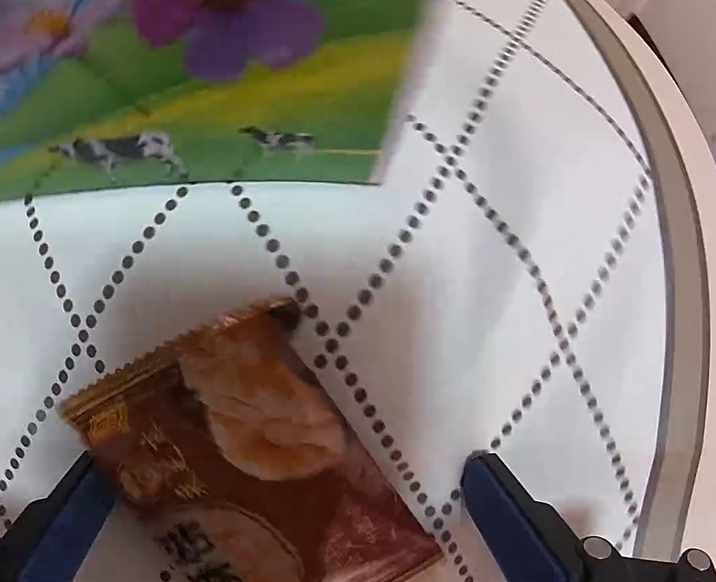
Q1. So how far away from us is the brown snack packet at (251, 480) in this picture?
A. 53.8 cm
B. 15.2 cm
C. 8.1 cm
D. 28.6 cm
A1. C

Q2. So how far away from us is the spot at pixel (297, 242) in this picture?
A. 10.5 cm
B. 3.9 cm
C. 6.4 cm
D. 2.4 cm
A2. A

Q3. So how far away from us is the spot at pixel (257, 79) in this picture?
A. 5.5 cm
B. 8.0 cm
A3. B

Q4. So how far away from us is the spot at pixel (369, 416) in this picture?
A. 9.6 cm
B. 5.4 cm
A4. A

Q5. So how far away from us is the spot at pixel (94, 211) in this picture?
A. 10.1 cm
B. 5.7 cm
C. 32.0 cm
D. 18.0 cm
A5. A

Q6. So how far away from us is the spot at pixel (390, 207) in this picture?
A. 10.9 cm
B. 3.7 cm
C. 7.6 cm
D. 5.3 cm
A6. A

